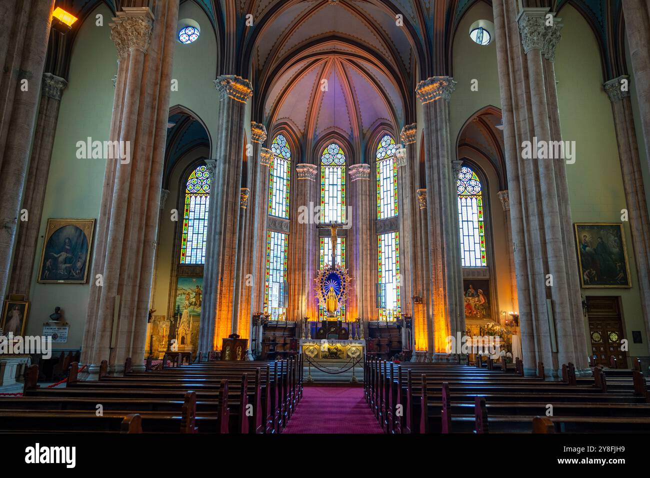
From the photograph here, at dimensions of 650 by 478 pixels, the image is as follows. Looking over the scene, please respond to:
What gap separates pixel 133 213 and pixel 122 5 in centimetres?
559

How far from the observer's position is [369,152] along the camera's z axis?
1282 inches

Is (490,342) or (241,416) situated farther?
(490,342)

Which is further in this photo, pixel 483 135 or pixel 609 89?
pixel 483 135

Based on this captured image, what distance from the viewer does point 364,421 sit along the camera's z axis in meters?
8.60

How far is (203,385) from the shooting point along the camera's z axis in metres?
6.34

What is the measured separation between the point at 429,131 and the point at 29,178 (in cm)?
1621

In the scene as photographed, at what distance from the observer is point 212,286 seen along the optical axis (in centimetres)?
1861

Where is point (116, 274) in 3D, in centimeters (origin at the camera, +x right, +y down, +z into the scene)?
(-456, 78, 959)

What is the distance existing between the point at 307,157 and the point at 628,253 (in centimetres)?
2201

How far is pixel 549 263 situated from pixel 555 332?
149 cm

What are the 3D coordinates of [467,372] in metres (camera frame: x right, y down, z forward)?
(3.13, 2.94, 9.65)

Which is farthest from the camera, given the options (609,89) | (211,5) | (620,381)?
(211,5)

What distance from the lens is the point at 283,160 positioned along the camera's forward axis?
106 ft

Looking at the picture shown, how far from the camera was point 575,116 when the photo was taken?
16.6m

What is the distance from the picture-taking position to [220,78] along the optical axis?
2016cm

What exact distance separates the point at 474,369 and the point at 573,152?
10342 millimetres

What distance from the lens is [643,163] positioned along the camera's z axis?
1574 centimetres

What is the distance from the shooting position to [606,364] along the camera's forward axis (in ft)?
50.7

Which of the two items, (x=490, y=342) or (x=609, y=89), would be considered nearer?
(x=609, y=89)

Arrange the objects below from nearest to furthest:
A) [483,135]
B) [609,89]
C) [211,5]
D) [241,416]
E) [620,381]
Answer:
[241,416] < [620,381] < [609,89] < [211,5] < [483,135]

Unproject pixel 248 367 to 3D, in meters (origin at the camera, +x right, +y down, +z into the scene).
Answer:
(-1.82, 3.04, 10.44)

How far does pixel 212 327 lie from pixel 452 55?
53.0 feet
